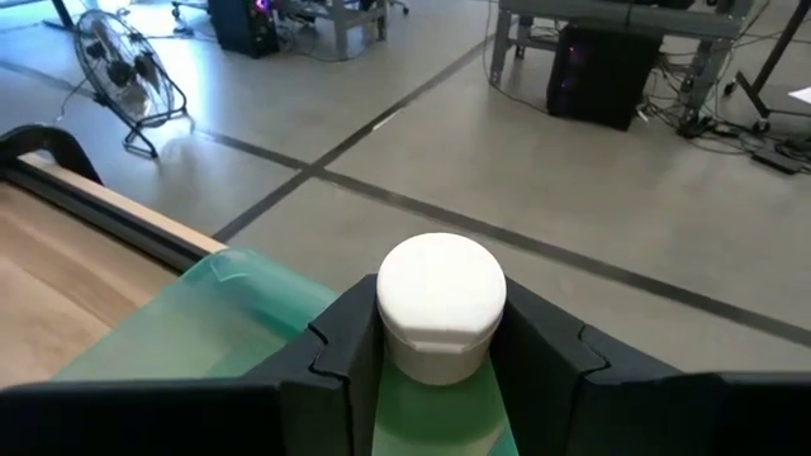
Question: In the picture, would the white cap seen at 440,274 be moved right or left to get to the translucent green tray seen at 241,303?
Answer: left

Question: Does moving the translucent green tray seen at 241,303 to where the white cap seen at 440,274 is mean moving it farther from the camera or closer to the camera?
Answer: closer

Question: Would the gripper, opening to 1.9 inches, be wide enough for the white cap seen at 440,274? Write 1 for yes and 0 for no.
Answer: 1

